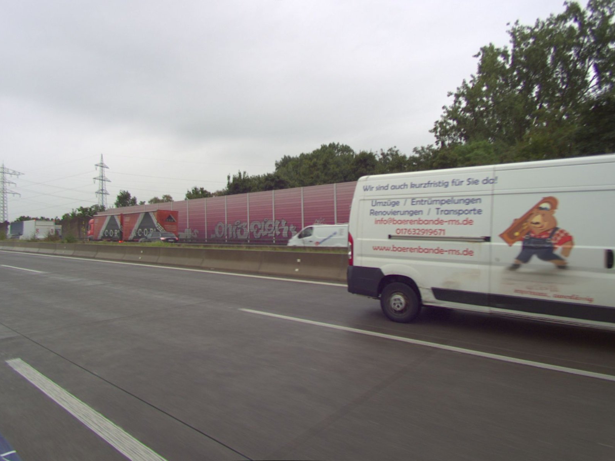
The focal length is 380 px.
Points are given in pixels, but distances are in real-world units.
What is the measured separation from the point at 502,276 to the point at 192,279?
9.49 meters

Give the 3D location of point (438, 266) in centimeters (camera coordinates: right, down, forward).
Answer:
(199, 54, 601)

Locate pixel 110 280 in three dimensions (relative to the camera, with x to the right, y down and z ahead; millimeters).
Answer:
(-6533, 1613, 12286)

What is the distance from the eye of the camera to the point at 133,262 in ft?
64.0

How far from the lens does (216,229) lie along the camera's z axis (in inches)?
1860

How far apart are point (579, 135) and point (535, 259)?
93.2 ft

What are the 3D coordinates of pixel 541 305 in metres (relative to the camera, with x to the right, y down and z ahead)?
(3.02, 0.94, 5.20)

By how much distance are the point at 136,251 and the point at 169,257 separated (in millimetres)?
3158

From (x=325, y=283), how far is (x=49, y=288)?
8533mm

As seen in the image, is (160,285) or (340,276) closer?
(340,276)

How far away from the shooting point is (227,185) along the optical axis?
52.4 meters

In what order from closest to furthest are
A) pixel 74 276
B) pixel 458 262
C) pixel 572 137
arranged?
pixel 458 262 < pixel 74 276 < pixel 572 137

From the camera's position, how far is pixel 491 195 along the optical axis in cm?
558

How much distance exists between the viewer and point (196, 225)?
164 ft

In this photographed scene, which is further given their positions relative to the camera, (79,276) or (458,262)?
(79,276)

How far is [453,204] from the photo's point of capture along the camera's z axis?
591 cm

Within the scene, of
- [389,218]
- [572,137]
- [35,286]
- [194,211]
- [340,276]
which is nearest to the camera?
[389,218]

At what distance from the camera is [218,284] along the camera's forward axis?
11154 mm

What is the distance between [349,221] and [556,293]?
3.21 meters

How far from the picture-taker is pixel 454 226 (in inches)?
233

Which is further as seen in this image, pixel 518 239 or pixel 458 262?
pixel 458 262

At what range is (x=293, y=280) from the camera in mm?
7740

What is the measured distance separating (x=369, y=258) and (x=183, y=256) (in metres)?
12.5
